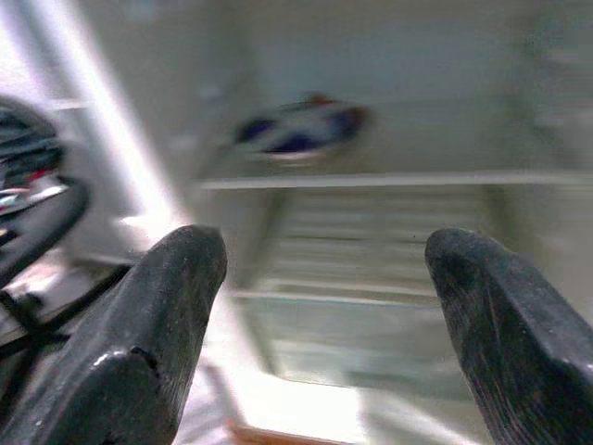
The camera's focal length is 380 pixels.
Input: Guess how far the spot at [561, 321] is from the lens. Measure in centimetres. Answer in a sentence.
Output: Along the camera's viewing axis, the spot at [561, 321] is 6.0 centimetres out.
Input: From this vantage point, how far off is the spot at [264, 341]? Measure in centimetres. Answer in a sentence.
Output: From where the picture was taken, the spot at [264, 341] is about 56.1 centimetres away.
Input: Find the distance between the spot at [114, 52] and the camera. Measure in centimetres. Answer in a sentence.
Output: The camera sees the spot at [114, 52] at a depth of 27.9 centimetres.
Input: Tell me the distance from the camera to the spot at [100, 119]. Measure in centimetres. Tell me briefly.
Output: The spot at [100, 119] sits 30.2 centimetres from the camera.
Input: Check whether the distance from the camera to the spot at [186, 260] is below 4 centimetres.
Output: no
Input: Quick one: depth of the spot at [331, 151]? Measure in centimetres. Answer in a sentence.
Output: The spot at [331, 151] lies at roughly 43.5 centimetres from the camera.
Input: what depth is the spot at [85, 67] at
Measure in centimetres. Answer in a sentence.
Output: The spot at [85, 67] lies at roughly 27.7 centimetres from the camera.
